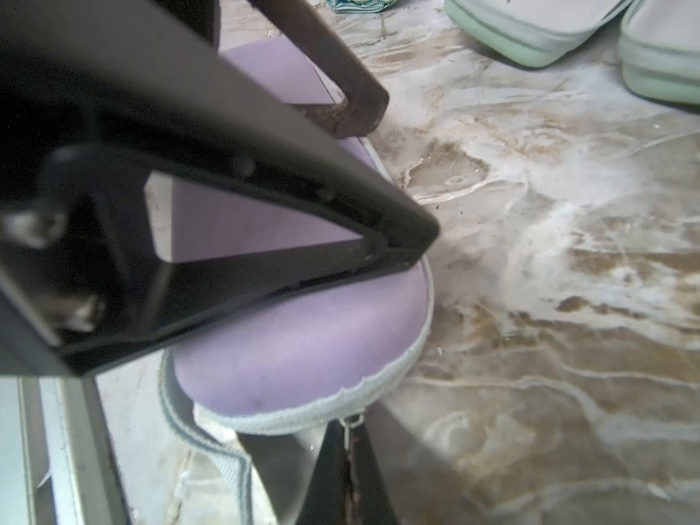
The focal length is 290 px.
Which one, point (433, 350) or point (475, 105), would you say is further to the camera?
point (475, 105)

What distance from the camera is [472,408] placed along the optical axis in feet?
0.313

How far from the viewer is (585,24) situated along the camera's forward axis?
0.483 feet

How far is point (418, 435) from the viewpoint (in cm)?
9.5

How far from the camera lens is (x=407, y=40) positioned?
0.202 meters

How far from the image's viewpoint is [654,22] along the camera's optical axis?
0.449ft

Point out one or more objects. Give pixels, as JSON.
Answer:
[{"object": "lilac oblong zippered sleeve", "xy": [295, 345]}]

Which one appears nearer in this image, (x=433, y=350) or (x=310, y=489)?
(x=310, y=489)

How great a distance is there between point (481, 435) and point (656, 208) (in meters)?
0.104

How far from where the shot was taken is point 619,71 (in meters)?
0.148

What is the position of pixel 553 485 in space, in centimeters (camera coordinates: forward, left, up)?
(8.3, -5.7, -5.8)

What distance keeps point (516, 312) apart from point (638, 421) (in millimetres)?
40

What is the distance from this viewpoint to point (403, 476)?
0.298ft

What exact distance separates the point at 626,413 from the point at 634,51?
0.455 ft

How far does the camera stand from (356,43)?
0.706 feet

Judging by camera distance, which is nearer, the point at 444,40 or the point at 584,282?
the point at 584,282

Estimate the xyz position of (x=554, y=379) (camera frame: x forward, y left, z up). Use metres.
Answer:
(0.094, -0.065, -0.034)

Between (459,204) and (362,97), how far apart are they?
2.37 inches
